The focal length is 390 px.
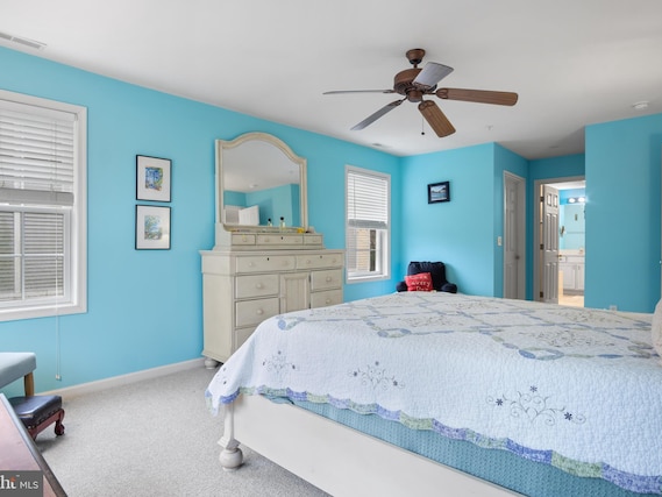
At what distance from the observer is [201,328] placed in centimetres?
379

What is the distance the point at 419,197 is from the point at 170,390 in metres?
4.29

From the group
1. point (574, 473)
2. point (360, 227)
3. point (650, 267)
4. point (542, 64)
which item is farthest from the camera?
point (360, 227)

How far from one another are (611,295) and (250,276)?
3.99m

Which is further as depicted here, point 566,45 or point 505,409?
point 566,45

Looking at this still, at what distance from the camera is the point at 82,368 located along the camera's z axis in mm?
3045

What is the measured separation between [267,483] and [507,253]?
5094mm

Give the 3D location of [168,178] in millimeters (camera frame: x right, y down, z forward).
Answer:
(-1454, -624, 3541)

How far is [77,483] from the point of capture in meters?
1.91

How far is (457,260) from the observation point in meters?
5.55

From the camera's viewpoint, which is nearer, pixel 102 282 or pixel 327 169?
pixel 102 282

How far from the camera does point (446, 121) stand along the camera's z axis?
278 cm

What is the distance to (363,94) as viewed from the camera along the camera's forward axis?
3.57m

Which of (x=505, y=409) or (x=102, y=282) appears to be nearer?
(x=505, y=409)

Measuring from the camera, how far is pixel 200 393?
305 centimetres

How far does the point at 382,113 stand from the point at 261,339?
1.89 m

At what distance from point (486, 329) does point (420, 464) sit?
2.06 feet

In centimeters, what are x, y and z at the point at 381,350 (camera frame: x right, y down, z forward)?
(20, 41, 159)

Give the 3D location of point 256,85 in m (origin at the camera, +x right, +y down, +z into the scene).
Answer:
(-0.64, -1.40, 3.39)

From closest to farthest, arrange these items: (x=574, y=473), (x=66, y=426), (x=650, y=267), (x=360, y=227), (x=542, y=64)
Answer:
(x=574, y=473) → (x=66, y=426) → (x=542, y=64) → (x=650, y=267) → (x=360, y=227)

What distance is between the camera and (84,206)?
10.0ft

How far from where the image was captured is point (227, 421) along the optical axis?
2.04 m

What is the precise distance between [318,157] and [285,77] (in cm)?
171
